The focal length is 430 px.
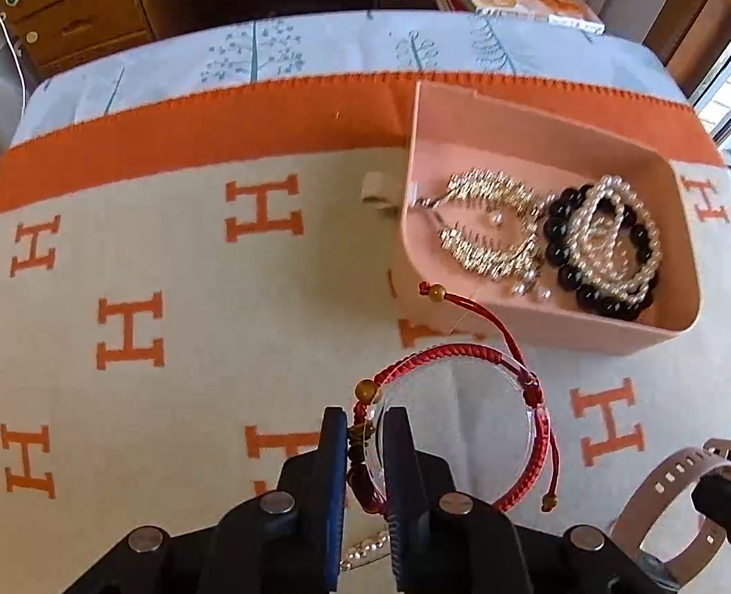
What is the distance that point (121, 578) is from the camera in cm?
5.4

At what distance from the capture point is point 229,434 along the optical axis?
0.653 ft

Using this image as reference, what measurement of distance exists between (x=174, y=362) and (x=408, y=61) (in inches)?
10.81

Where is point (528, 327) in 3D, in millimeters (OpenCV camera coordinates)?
(80, 15, 198)

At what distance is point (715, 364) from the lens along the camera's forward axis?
0.22 metres

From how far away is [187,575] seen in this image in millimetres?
64

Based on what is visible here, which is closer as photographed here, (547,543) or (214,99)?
(547,543)

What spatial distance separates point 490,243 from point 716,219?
8.91 inches

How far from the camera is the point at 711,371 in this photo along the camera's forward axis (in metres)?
0.22

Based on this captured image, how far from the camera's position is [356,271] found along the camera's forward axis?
232 millimetres

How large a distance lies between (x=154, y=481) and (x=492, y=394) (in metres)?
0.18

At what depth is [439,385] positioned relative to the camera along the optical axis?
21.1 cm

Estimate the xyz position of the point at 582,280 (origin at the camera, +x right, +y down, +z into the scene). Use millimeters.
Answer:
(124, -11, 220)

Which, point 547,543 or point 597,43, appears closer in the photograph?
point 547,543

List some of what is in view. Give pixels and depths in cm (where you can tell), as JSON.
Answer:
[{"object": "pearl bracelet", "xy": [612, 233]}, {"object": "pink tray", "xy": [539, 330], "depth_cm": 20.0}, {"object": "silver necklace", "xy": [488, 223]}, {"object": "black bead bracelet", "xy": [602, 299]}, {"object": "red cord bracelet", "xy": [453, 382]}]

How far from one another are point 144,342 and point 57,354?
65mm

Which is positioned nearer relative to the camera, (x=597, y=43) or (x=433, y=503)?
(x=433, y=503)

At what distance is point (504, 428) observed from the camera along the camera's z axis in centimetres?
20.4
